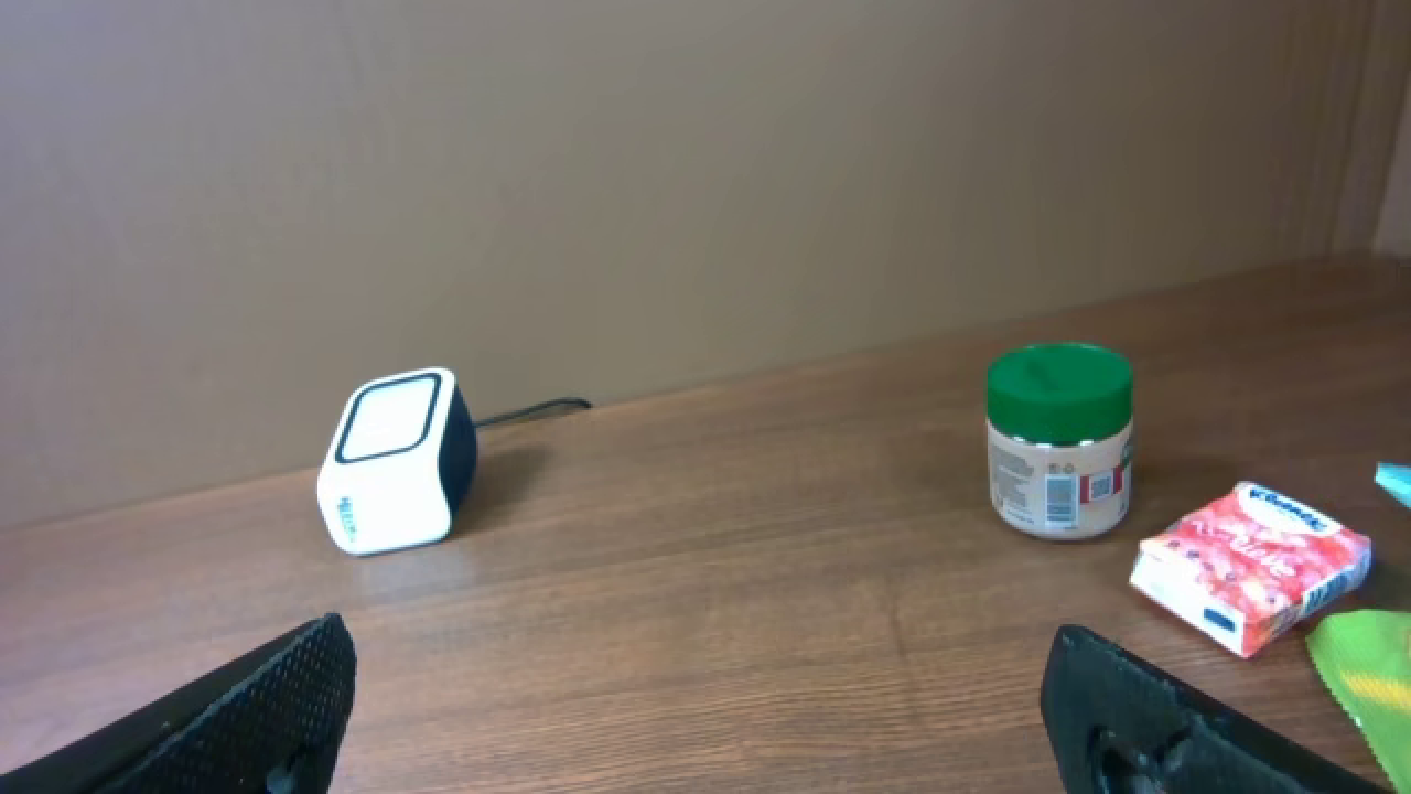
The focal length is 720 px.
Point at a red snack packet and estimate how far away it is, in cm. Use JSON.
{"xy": [1251, 563], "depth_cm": 29.0}
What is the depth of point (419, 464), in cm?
47.7
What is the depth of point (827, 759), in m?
0.282
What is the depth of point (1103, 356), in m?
0.350
